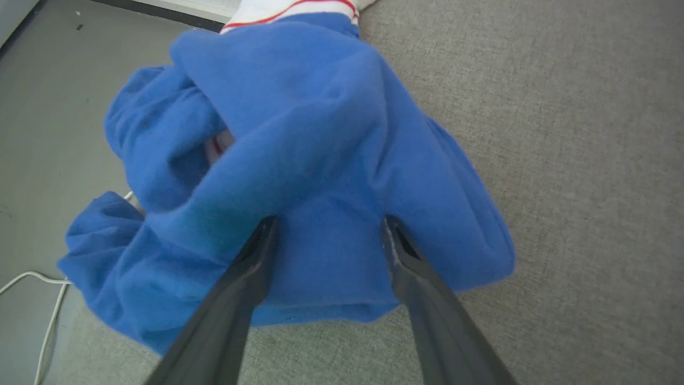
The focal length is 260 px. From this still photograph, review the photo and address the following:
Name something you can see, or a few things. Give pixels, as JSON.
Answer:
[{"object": "white cable", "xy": [57, 306]}, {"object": "garment", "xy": [299, 134]}]

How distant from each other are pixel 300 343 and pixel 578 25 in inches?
11.24

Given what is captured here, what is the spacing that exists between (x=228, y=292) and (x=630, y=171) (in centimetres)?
20.8

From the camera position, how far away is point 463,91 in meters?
0.17

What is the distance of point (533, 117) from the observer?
0.16 metres

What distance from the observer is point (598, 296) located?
0.12m

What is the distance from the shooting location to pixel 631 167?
14.1cm

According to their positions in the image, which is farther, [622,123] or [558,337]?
[622,123]

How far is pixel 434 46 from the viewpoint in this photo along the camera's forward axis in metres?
0.19

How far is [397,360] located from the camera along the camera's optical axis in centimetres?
12.8

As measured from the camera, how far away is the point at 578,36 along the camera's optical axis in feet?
0.59

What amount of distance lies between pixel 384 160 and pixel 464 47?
0.482 ft

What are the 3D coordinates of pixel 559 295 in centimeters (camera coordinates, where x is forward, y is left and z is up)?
(12.4, -10.7, -5.4)

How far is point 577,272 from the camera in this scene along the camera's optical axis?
0.415ft

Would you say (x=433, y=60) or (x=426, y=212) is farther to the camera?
(x=433, y=60)

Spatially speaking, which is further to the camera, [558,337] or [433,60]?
[433,60]

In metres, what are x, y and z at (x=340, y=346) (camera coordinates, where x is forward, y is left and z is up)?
(0.135, 0.000, -0.083)

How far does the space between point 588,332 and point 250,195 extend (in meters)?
0.16
